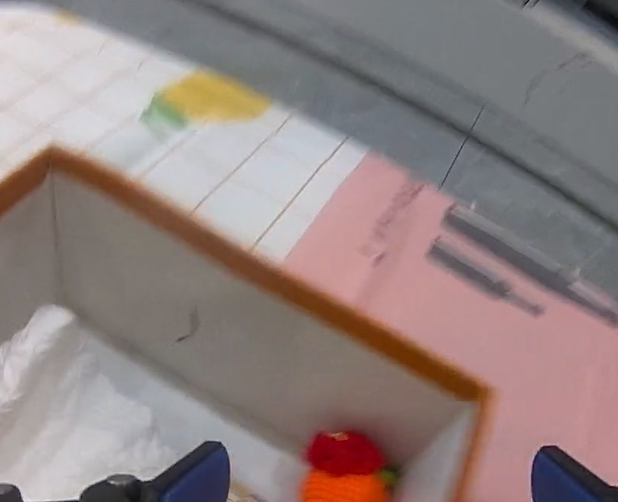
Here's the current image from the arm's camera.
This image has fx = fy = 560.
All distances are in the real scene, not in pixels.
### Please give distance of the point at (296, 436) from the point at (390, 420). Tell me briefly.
Around 6.0 centimetres.

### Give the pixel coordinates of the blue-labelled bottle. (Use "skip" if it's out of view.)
skip

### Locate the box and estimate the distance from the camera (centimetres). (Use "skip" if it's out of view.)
(270, 269), 21.8 centimetres

